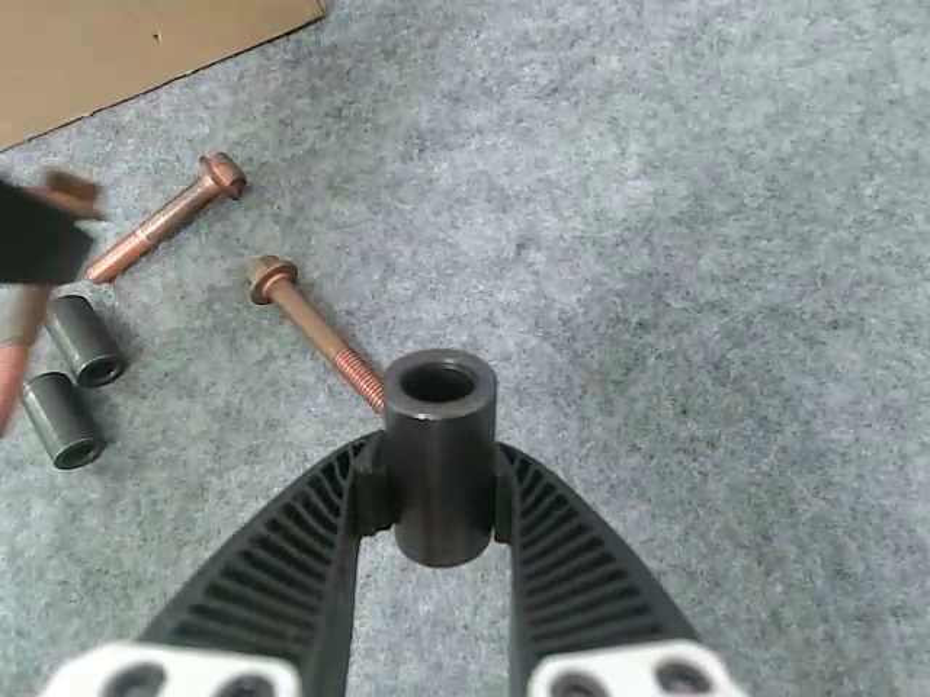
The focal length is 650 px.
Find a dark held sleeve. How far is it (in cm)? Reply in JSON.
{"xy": [438, 459], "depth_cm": 11.0}
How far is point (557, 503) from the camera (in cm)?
11.0
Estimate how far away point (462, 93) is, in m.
0.27
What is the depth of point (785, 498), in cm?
20.6
